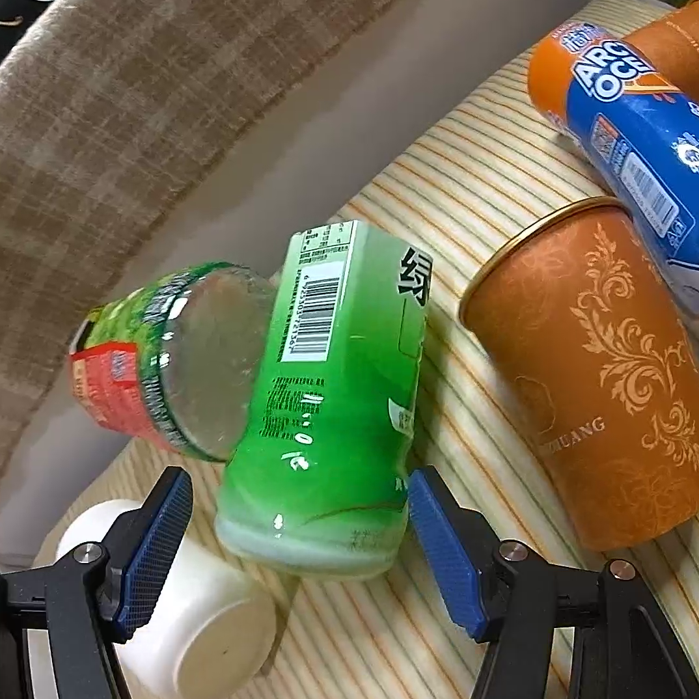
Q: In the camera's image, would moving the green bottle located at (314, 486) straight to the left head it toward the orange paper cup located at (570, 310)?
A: No
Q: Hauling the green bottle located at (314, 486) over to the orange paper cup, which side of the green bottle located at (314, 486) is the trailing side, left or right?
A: Left
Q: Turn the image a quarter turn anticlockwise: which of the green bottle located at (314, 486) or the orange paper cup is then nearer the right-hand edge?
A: The green bottle
